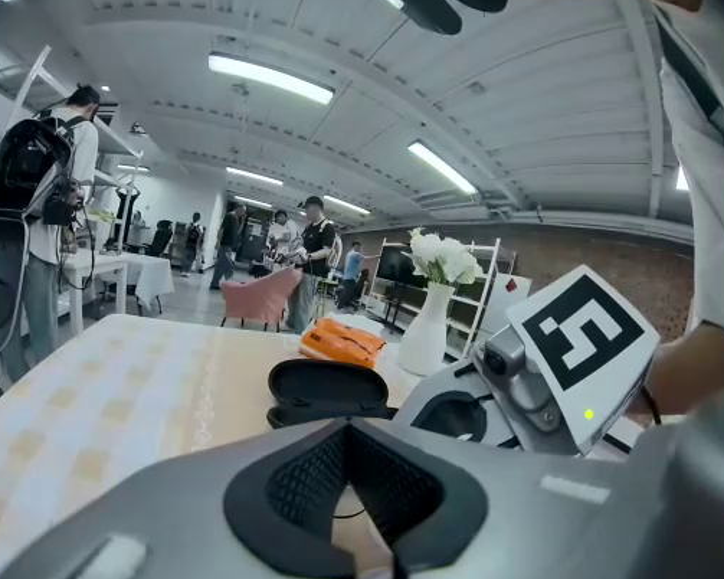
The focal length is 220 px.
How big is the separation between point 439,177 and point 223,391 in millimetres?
4349

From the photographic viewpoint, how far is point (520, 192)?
3.070 metres

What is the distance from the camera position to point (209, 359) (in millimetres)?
289

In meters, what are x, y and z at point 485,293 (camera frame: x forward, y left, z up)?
(3.113, -1.895, -0.026)

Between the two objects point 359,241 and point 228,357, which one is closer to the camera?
point 228,357

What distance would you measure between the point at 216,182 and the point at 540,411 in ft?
22.315

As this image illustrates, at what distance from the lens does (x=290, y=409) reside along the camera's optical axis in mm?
205

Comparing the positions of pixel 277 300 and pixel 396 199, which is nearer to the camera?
pixel 277 300

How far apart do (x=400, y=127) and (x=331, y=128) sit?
41.90 inches

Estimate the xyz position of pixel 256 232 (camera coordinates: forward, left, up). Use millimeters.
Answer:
(4987, 2565, 1448)

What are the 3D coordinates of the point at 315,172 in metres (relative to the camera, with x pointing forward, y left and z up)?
(4.525, 0.988, 2.628)

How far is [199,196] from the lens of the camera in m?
4.681

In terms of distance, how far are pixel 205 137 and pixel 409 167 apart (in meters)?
3.997

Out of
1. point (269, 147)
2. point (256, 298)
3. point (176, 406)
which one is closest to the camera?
point (176, 406)

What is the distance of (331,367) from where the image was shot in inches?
12.08

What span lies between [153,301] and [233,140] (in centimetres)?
331.1

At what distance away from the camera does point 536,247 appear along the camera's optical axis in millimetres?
3130

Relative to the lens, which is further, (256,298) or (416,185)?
(416,185)

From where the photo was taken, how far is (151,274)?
5.441ft

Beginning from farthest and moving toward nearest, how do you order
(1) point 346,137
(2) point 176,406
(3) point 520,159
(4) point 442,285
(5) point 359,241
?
1. (5) point 359,241
2. (1) point 346,137
3. (3) point 520,159
4. (4) point 442,285
5. (2) point 176,406

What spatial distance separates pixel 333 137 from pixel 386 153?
90.2cm

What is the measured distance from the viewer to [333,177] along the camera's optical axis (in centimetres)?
470.7

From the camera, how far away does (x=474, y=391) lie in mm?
137
